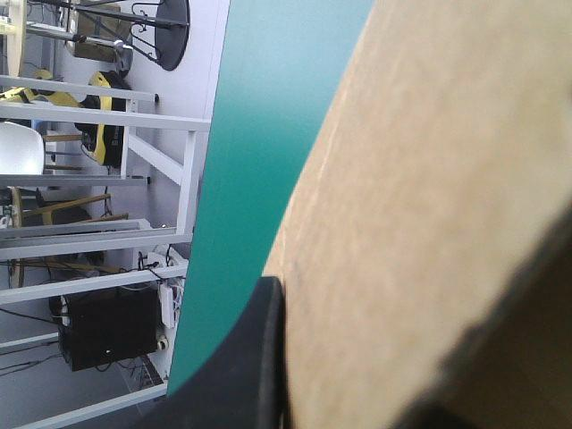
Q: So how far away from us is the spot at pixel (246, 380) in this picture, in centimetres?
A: 7.1 centimetres
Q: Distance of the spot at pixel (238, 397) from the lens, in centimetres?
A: 6.6 centimetres
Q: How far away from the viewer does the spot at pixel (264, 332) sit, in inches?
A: 3.4 inches
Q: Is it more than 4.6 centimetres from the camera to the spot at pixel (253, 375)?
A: yes
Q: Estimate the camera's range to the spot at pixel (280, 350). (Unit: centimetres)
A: 9.1 centimetres
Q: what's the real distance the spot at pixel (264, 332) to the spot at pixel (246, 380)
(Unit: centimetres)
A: 1.6 centimetres
